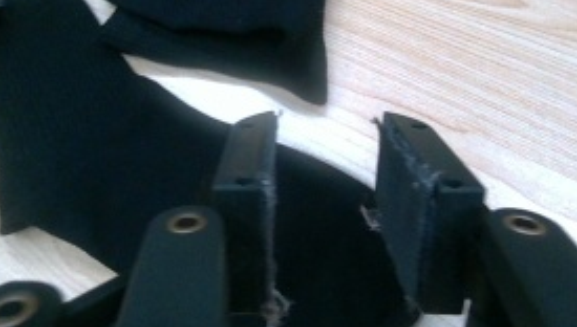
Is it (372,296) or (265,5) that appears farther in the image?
(265,5)

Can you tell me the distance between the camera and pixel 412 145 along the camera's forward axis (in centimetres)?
9.2

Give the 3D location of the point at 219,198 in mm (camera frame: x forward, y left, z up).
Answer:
(76, 12, -6)

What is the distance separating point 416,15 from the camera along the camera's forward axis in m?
0.25

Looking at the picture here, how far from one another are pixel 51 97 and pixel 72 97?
10 mm

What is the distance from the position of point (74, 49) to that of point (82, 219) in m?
0.09

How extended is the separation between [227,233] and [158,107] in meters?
0.15

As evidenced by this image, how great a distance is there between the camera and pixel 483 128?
0.711 ft

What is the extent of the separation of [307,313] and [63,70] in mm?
166

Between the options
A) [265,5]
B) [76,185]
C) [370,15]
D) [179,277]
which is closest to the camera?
[179,277]

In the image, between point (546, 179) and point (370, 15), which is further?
point (370, 15)

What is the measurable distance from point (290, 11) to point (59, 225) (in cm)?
14.2

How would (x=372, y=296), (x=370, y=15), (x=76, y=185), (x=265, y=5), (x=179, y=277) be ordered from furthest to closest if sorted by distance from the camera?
(x=370, y=15)
(x=265, y=5)
(x=76, y=185)
(x=372, y=296)
(x=179, y=277)

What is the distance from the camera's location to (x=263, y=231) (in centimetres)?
7.8

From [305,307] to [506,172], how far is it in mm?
109

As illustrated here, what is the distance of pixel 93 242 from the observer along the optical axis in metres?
0.19

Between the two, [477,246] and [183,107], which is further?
[183,107]

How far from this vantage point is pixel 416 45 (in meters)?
0.24

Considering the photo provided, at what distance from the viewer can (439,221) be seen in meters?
0.08

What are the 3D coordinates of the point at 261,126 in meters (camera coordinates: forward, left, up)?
(0.100, 0.006, 0.008)

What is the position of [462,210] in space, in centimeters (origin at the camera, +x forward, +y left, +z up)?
(7.8, -2.9, -0.8)

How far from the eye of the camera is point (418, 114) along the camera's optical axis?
0.22 metres

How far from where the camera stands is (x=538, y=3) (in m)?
0.25
